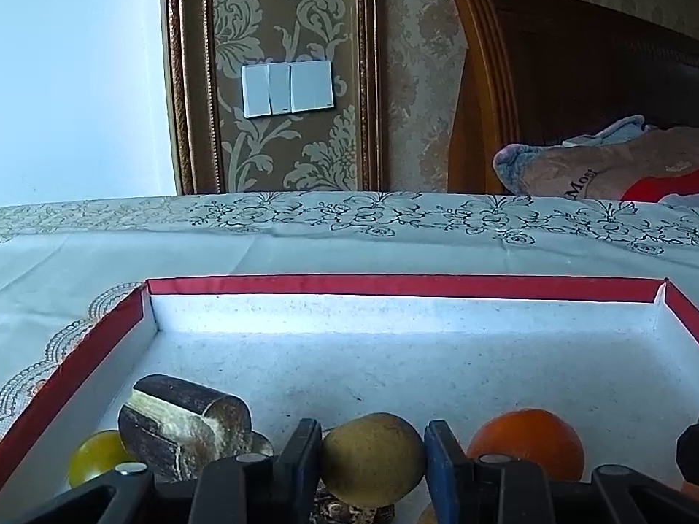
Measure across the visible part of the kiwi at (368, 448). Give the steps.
Physical size ~ 2.5 cm
Endpoints: (358, 418), (387, 505)
Apparent size = sqrt((387 - 358)**2 + (505 - 418)**2) = 92 px
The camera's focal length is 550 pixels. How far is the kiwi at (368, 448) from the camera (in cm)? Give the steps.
Distance from the camera = focal length * physical size / apparent size = 550 * 2.5 / 92 = 14.9 cm
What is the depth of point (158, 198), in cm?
59.7
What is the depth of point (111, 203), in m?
0.598
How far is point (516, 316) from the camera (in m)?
0.304
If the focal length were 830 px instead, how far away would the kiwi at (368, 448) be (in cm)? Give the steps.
Distance from the camera = focal length * physical size / apparent size = 830 * 2.5 / 92 = 22.6 cm
